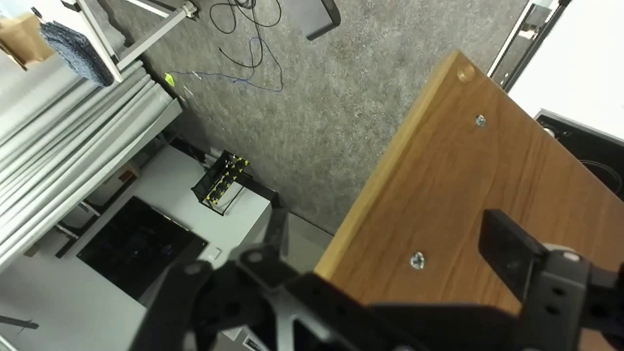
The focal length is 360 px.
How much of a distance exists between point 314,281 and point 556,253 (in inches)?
3.24

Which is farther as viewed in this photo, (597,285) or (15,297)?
(15,297)

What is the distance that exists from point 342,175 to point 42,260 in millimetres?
3688

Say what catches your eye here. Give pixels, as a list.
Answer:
- door [453,195]

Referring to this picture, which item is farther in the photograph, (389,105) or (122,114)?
(122,114)

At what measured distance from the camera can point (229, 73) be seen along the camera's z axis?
3.104 meters

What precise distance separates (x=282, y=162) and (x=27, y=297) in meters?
3.226

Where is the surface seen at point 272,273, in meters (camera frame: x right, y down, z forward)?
(-0.012, 0.029, 0.107)

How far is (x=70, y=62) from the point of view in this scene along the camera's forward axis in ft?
7.105

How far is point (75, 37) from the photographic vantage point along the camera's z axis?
1954mm

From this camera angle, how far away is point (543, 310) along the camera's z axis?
0.276 ft

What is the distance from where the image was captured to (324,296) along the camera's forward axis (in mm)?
90

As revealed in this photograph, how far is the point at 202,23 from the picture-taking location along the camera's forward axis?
2.748m

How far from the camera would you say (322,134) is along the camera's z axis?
3116 millimetres

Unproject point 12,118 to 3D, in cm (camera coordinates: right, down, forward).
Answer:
(-257.0, -49.2, 305.6)

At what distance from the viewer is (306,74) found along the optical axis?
261.2 cm

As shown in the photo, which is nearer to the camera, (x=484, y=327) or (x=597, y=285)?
(x=484, y=327)

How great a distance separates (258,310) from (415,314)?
2.05 inches
